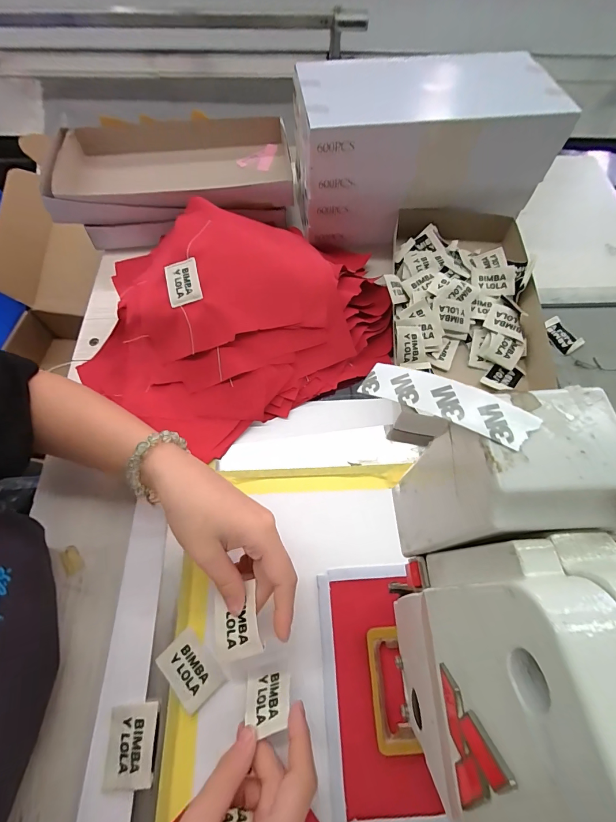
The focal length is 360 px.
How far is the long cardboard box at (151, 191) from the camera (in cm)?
53.6
